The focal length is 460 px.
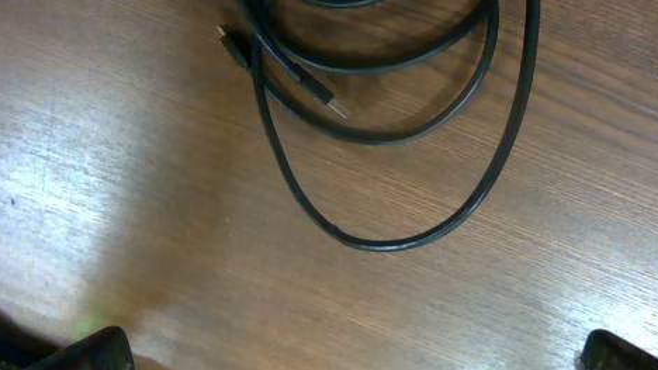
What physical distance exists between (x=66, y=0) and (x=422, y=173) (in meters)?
0.239

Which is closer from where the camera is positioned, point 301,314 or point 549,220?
point 549,220

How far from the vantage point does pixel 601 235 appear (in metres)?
0.253

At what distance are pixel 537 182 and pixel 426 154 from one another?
6.5cm

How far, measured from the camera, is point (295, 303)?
1.050ft

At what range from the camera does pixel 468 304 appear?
11.35 inches

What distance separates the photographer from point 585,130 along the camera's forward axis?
9.34 inches

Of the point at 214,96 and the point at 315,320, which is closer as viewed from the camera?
the point at 214,96

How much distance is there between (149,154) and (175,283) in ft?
0.323

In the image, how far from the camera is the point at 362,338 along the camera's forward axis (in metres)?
0.317

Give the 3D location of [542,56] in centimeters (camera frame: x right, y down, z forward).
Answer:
(11.1, -6.6, 23.1)

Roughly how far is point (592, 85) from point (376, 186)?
129 mm

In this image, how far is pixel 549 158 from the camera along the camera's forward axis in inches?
9.71

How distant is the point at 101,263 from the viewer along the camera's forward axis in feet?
1.150

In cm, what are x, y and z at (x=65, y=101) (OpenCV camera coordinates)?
(-17.3, -5.5, 31.0)

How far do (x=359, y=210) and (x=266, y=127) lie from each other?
7.6 cm

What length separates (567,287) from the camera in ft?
0.880

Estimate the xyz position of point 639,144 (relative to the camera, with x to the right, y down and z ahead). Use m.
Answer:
(0.165, -0.022, 0.233)

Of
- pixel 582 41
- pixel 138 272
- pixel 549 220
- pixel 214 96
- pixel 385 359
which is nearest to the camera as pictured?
pixel 582 41

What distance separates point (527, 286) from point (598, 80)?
126 mm

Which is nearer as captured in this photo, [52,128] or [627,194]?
[627,194]

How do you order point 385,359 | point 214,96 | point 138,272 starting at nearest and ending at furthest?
point 214,96, point 385,359, point 138,272

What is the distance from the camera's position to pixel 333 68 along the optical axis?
254mm
